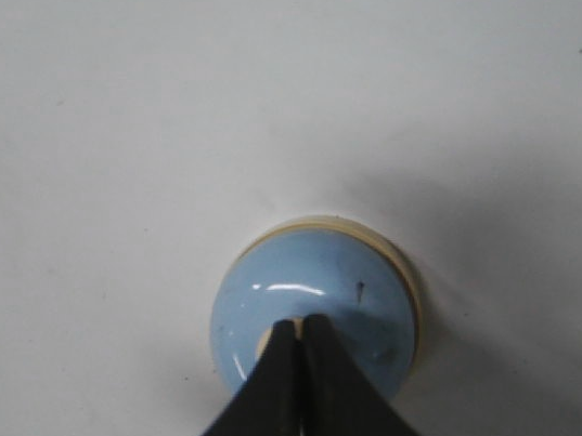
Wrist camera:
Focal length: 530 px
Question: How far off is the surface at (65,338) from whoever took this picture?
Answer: 194 millimeters

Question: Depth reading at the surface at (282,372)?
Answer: 89 millimeters

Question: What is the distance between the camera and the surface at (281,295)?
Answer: 141 millimeters

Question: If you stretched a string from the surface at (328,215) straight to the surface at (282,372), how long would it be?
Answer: 91 millimeters

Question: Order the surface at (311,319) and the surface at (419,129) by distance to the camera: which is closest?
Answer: the surface at (311,319)

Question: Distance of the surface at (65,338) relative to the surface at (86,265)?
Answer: 28 millimeters

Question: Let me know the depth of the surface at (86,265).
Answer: 191 millimeters

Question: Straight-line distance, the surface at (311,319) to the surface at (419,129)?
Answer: 82 millimeters

